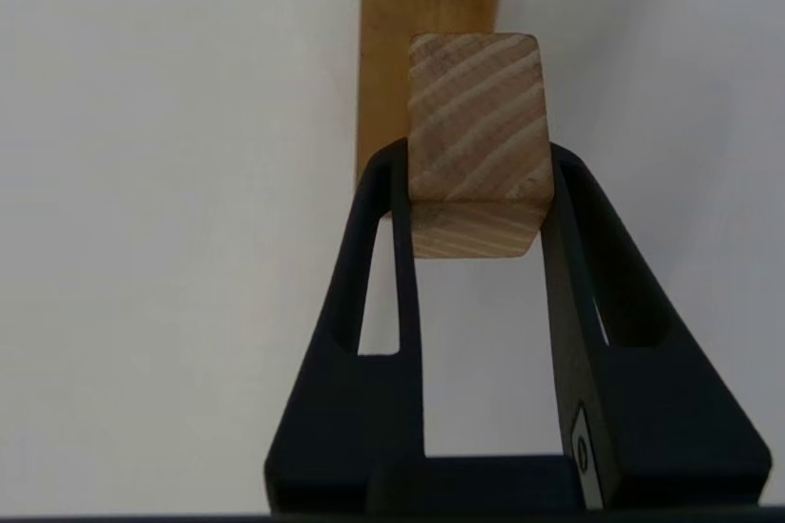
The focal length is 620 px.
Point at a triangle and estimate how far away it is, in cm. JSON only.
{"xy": [480, 116], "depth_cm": 10.9}
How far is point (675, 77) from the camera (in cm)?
18.1
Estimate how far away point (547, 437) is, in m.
0.23
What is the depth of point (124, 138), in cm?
18.6
